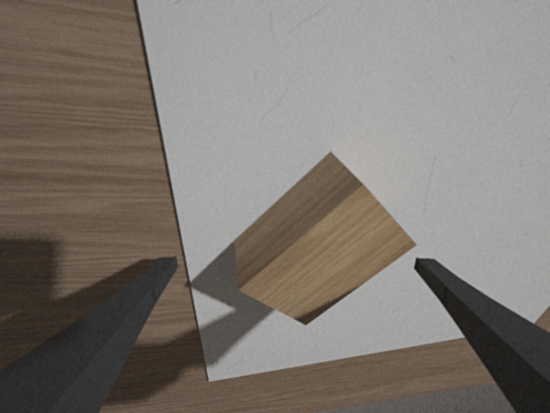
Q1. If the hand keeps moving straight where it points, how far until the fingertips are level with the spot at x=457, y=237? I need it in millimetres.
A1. 45 mm

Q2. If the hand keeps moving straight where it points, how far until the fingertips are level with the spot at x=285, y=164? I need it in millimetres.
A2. 15 mm

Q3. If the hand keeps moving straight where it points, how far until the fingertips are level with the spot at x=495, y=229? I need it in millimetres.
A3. 49 mm

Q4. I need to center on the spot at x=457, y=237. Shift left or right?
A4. Right

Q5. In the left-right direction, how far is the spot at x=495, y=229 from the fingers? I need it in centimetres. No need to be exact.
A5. 12 cm right

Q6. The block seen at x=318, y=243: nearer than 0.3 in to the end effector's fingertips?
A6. No

